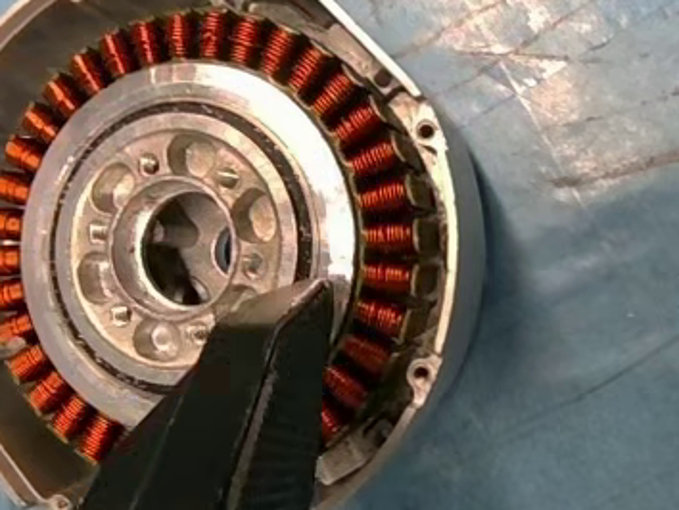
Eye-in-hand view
What's the depth to the surface at (x=568, y=401)? Tell me briefly.
=> 13 centimetres from the camera.
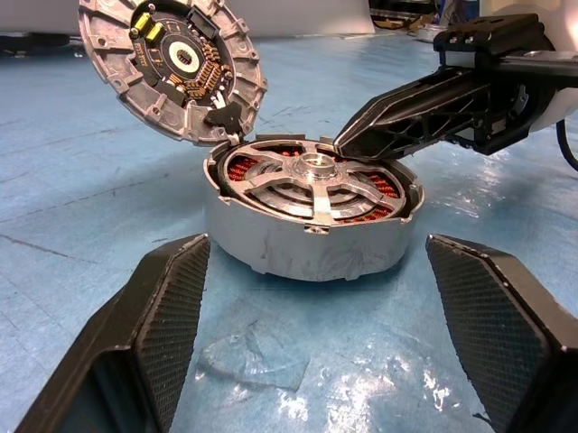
What's the depth to the surface at (x=379, y=315)? Tell me briefly.
=> 13 centimetres from the camera.
